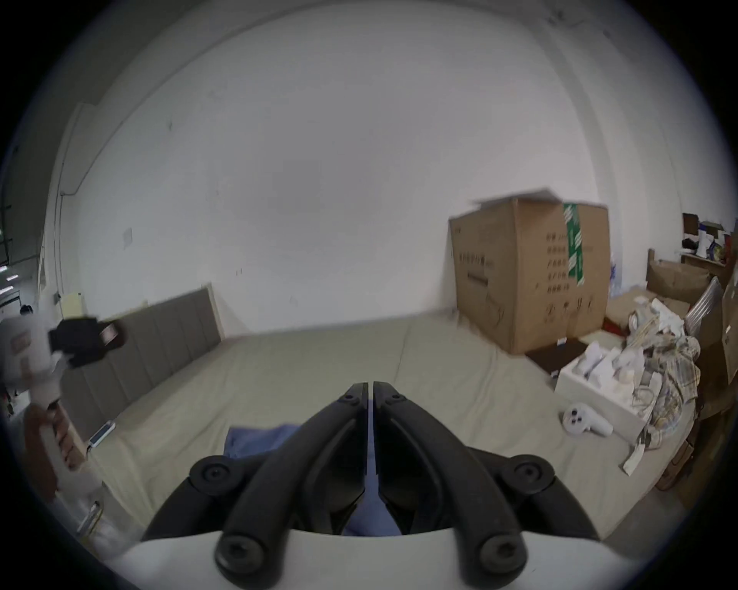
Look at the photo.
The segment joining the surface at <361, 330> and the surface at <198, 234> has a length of 1257 mm.
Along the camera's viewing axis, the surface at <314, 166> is 1040 mm out.
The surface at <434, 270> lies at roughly 1153 mm from the camera.
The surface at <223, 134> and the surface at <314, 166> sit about 781 mm from each other.
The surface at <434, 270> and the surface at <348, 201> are 594 mm apart.
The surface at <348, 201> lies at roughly 1083 mm from the camera.
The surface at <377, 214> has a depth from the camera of 1094 mm.
